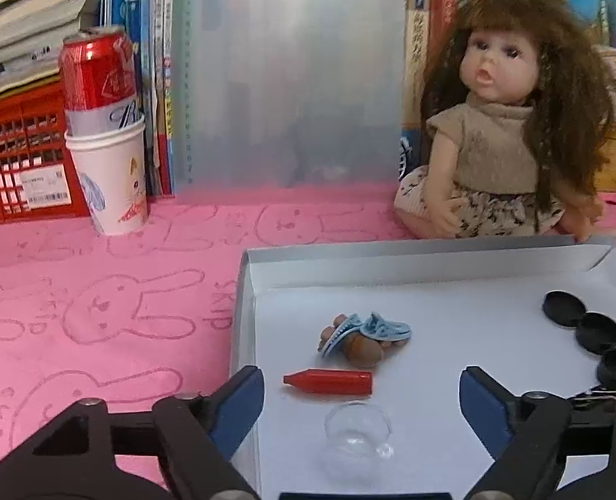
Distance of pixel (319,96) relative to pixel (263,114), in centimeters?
~5.8 cm

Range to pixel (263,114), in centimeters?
Roughly 41.9 cm.

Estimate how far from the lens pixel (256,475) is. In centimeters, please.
Looks like 17.9 cm.

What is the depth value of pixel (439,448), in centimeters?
Approximately 18.9 cm.

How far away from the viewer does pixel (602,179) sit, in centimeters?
Roughly 45.0 cm.

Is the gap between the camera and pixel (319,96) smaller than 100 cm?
Yes.

